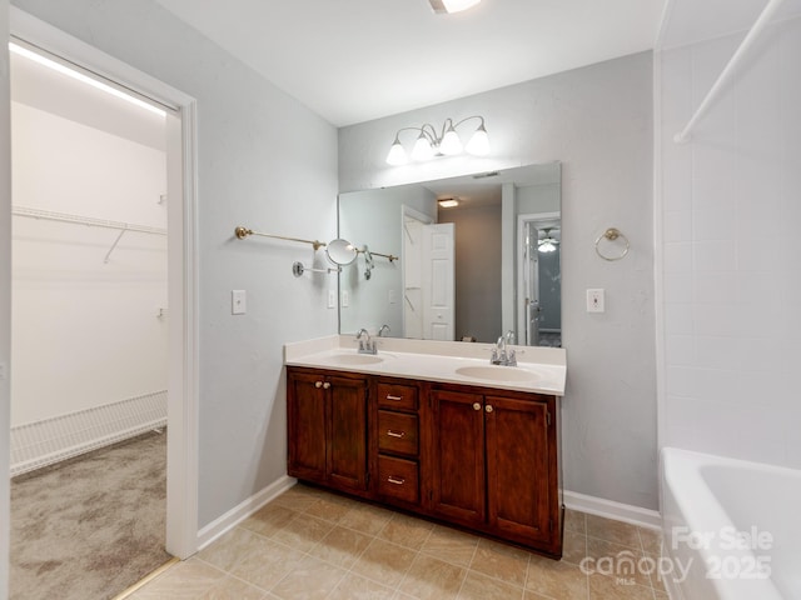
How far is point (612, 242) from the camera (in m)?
1.863
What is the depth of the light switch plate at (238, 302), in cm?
186.9
